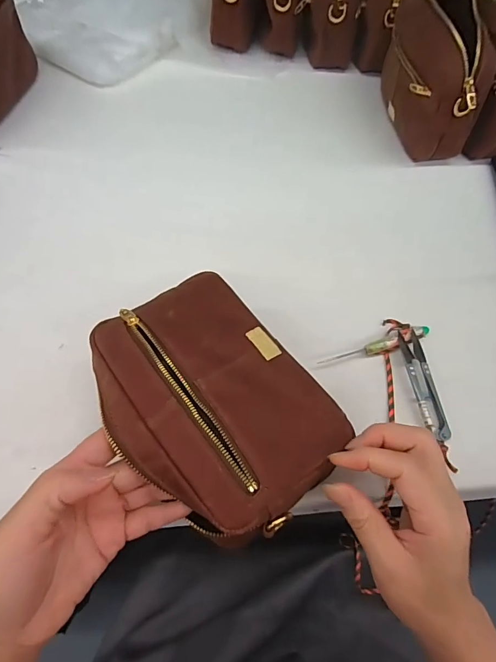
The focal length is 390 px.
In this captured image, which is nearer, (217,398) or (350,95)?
(217,398)

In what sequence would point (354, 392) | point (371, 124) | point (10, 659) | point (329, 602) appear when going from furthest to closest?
point (371, 124) → point (329, 602) → point (354, 392) → point (10, 659)

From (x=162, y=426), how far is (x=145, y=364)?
0.045m

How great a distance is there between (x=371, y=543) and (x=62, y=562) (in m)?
0.180

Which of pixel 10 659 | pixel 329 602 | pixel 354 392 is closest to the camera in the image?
pixel 10 659

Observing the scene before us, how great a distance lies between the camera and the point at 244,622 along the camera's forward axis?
0.363 metres

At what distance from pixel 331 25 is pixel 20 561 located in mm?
702

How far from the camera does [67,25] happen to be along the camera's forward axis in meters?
0.588

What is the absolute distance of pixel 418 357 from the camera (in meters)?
0.351

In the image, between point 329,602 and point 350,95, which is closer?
point 329,602

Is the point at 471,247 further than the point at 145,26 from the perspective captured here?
No

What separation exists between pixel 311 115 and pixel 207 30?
22.6 centimetres

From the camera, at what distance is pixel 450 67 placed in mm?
429

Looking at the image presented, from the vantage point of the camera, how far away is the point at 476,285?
1.424 ft

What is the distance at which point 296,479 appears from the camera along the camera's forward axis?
0.240 meters

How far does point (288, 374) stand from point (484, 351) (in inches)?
9.90

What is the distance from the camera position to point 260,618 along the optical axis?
0.366 meters

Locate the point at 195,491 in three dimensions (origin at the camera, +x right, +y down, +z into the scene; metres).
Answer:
(-0.032, 0.096, 0.227)

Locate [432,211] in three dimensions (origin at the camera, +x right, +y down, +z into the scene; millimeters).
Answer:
(233, -150, 494)

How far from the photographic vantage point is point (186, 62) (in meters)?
0.600

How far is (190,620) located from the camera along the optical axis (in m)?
0.405

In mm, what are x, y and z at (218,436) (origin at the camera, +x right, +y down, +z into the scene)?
(-18, 66, 238)

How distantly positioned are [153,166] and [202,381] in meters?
0.378
